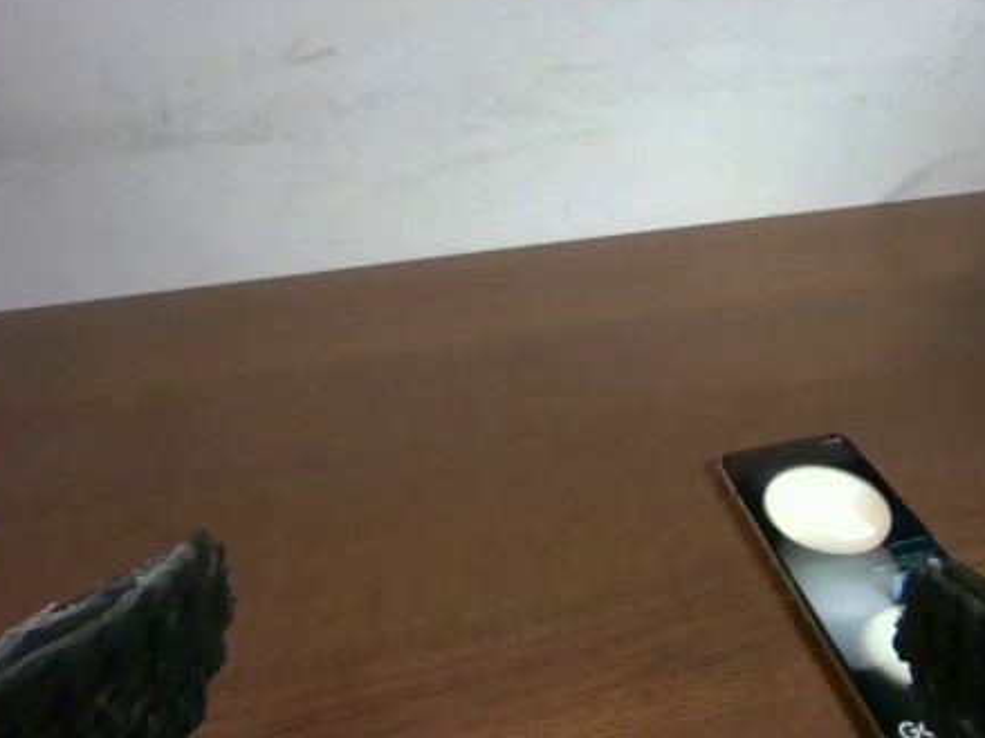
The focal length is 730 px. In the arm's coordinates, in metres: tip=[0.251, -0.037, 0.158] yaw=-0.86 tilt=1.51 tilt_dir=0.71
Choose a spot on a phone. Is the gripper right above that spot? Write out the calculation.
Phone: at (844, 539)
Going straight down, the gripper lands: below the image
Gap right in the image ~ 0.107 m
Gap up in the image ~ 0.167 m
Image right, in the arm's axes = (cos(yaw), sin(yaw)) = (cos(-0.86), sin(-0.86)) = (0.652, -0.758)
Image up, in the arm's axes = (-sin(yaw), cos(yaw)) = (0.758, 0.652)
Move = gap right * image right + gap up * image up = 0.107 * (0.652, -0.758) + 0.167 * (0.758, 0.652) = (0.196, 0.028) m
New position = tip + move = (0.251, -0.037) + (0.196, 0.028) = (0.447, -0.009) m
Distance to move = sqrt(0.196**2 + 0.028**2) = 0.198 m
Lined up (within 0.02 m)? 0.198 >= 0.02, so no
